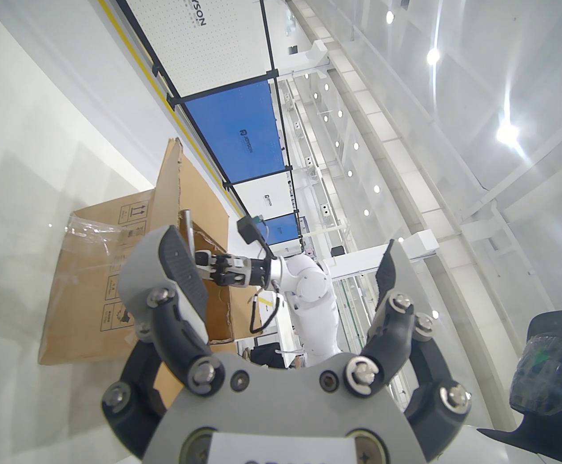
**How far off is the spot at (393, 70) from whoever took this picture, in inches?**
~191.2 in

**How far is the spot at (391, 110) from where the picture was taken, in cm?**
~532.4 cm

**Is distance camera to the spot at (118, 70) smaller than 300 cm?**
yes

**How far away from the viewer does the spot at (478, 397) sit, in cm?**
~393.3 cm

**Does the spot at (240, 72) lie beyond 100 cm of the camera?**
yes

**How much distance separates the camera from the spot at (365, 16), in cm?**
~507.5 cm

